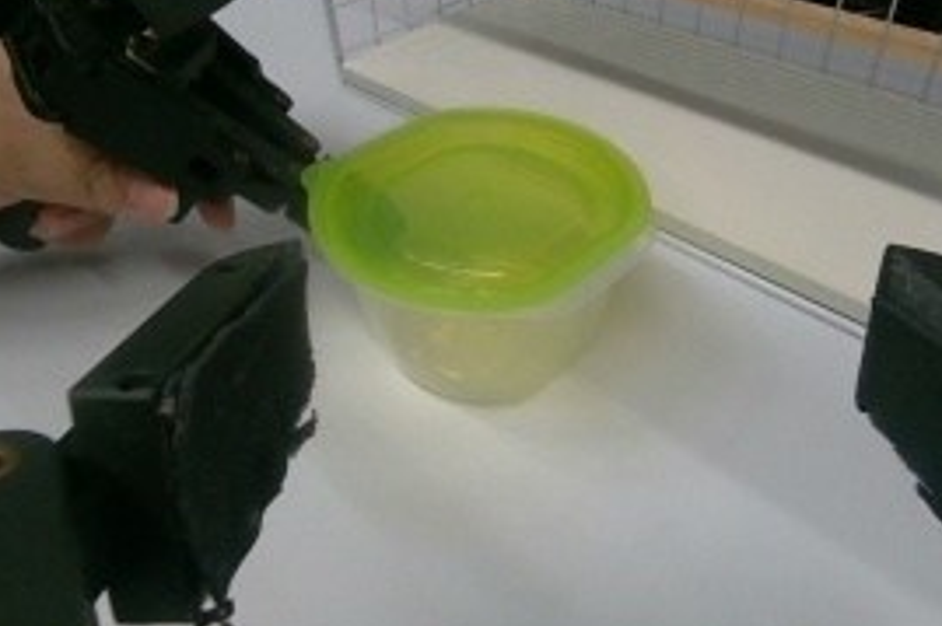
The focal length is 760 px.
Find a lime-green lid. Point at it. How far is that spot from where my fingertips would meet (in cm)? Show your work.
Where the fingertips would meet: pixel (570, 299), depth ≈ 11.2 cm
Lime-green lid: pixel (421, 211), depth ≈ 26.0 cm
Ahead = object depth - fingertip depth = 26.0 - 11.2 = 14.8 cm
Right of the fingertips ≈ -3.9 cm
Down from the fingertips ≈ -2.1 cm
Distance = √(ahead² + right² + down²) = √(14.8² + (-3.9)² + (-2.1)²) = 15.4 cm
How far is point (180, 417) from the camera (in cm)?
6.5
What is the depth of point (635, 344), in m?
0.275
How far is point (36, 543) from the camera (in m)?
0.054
